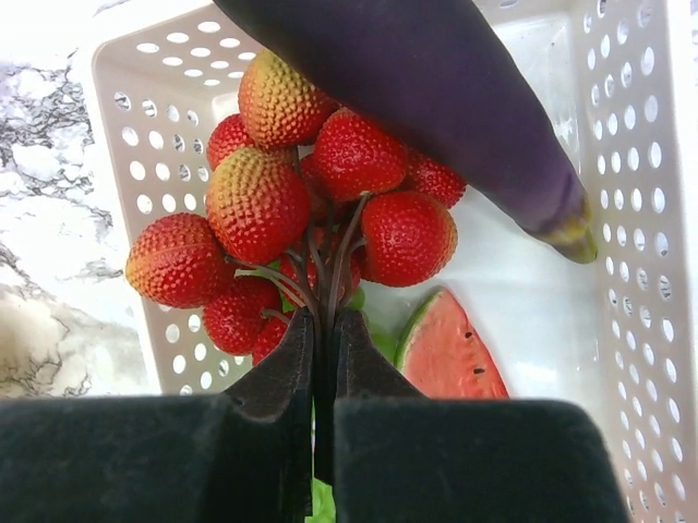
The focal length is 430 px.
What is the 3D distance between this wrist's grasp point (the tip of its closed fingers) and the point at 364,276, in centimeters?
2.3

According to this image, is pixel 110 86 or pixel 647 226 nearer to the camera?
pixel 647 226

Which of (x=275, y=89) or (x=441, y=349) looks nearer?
(x=275, y=89)

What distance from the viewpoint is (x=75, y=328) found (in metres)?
0.300

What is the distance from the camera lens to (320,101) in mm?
139

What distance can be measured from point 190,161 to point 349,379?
0.582 feet

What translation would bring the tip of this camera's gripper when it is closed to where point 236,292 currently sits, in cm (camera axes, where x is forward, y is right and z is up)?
(3.4, -4.4, 0.8)

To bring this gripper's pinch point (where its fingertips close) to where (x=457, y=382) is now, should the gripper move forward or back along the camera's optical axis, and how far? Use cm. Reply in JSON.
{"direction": "forward", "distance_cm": 6.4}

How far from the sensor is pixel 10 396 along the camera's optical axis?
32.6 cm

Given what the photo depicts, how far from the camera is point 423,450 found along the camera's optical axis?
30mm

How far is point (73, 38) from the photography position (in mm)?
263

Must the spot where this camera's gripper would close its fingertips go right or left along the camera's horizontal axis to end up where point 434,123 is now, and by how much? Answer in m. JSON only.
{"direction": "right", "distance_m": 0.029}

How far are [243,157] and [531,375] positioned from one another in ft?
0.599

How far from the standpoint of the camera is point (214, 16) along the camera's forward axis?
6.44 inches

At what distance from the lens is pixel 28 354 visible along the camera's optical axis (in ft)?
1.032

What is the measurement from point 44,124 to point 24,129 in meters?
0.017

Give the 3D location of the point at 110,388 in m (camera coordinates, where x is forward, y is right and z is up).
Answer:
(0.301, -0.172, -0.088)

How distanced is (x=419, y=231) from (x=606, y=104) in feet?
0.324

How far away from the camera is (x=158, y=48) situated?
0.587 feet

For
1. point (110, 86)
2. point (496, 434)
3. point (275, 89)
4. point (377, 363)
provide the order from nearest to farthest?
point (496, 434) < point (377, 363) < point (275, 89) < point (110, 86)

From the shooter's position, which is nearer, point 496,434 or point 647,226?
point 496,434

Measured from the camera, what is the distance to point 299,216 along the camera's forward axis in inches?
5.57

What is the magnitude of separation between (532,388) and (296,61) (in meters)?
0.200

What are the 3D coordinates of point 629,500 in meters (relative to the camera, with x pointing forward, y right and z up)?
(0.205, 0.135, -0.115)

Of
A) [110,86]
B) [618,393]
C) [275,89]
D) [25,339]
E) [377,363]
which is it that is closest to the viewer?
[377,363]

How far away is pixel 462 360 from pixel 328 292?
106 mm

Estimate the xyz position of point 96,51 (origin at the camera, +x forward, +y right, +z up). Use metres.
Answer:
(0.168, -0.102, 0.085)
